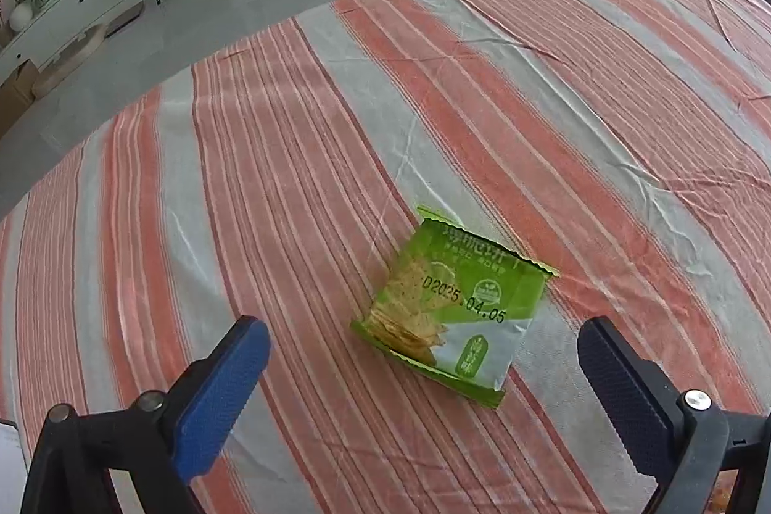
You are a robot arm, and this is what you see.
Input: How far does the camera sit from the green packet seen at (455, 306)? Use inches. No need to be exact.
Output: About 5 inches
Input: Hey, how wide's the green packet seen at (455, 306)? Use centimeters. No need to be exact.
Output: About 5 centimeters
